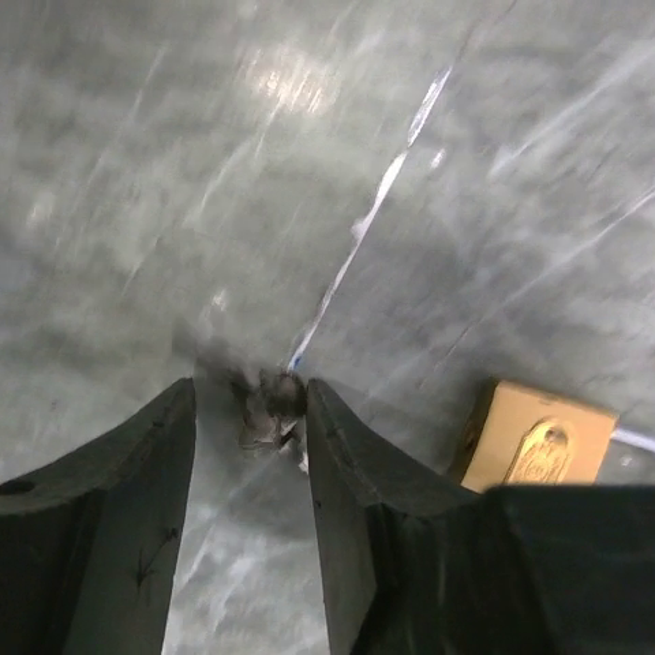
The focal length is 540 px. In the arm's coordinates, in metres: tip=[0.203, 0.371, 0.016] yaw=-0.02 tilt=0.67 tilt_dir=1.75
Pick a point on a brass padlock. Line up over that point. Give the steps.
Brass padlock: pixel (535, 440)
Spot straight below the gripper: (252, 386)
Error right in the image ≈ 0.074 m
Error up in the image ≈ -0.008 m
Image right, in the arm's axes = (cos(yaw), sin(yaw)) = (cos(-0.02), sin(-0.02)) = (1.000, -0.020)
Image up, in the arm's axes = (-sin(yaw), cos(yaw)) = (0.020, 1.000)
Move = error right × image right + error up × image up = 0.074 × (1.000, -0.020) + (-0.008) × (0.020, 1.000) = (0.074, -0.009) m
Target = tip + move = (0.203, 0.371) + (0.074, -0.009) = (0.277, 0.362) m
Distance to move = √(0.074² + (-0.009)²) = 0.075 m
Lined up already (within 0.02 m)? 0.075 ≥ 0.02, so no
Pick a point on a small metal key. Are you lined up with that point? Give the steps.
Small metal key: pixel (273, 407)
Spot straight below the gripper: (252, 386)
Error right in the image ≈ 0.006 m
Error up in the image ≈ -0.006 m
Image right, in the arm's axes = (cos(yaw), sin(yaw)) = (cos(-0.02), sin(-0.02)) = (1.000, -0.020)
Image up, in the arm's axes = (-sin(yaw), cos(yaw)) = (0.020, 1.000)
Move = error right × image right + error up × image up = 0.006 × (1.000, -0.020) + (-0.006) × (0.020, 1.000) = (0.006, -0.006) m
Target = tip + move = (0.203, 0.371) + (0.006, -0.006) = (0.209, 0.365) m
Distance to move = √(0.006² + (-0.006)²) = 0.008 m
Lined up (within 0.02 m)? 0.008 < 0.02, so yes
